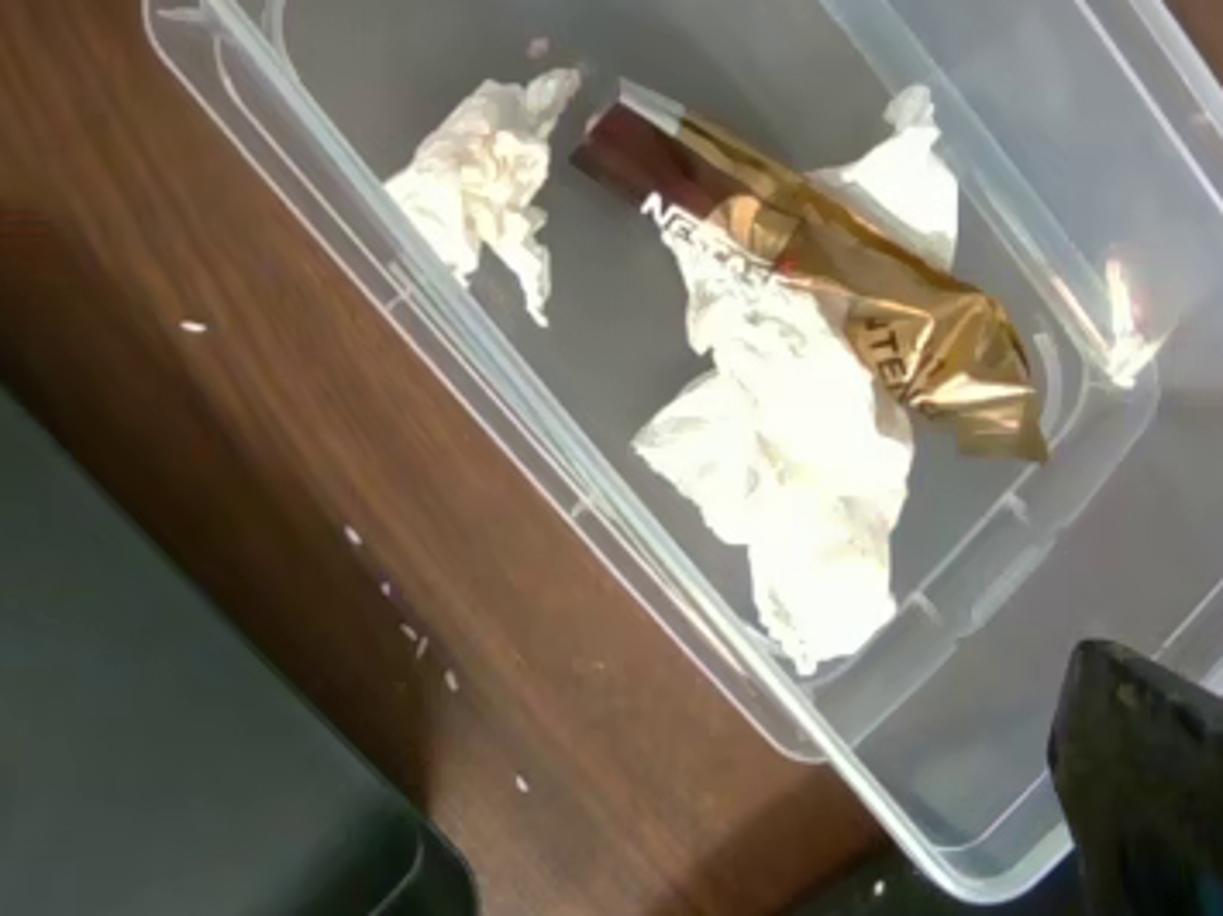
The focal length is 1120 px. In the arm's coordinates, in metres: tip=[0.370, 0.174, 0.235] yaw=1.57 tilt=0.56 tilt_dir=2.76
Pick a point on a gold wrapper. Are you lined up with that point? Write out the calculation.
Gold wrapper: pixel (935, 339)
Where the gripper would land: (331, 470)
Gap right in the image ≈ 0.172 m
Gap up in the image ≈ 0.041 m
Image right, in the arm's axes = (cos(yaw), sin(yaw)) = (cos(1.57), sin(1.57)) = (0.001, 1.000)
Image up, in the arm's axes = (-sin(yaw), cos(yaw)) = (-1.000, 0.001)
Move = gap right · image right + gap up · image up = 0.172 · (0.001, 1.000) + 0.041 · (-1.000, 0.001) = (-0.041, 0.172) m
Target = tip + move = (0.370, 0.174) + (-0.041, 0.172) = (0.329, 0.346) m
Length of the move = √((-0.041)² + 0.172²) = 0.177 m
Lined up (within 0.02 m)? 0.177 ≥ 0.02, so no
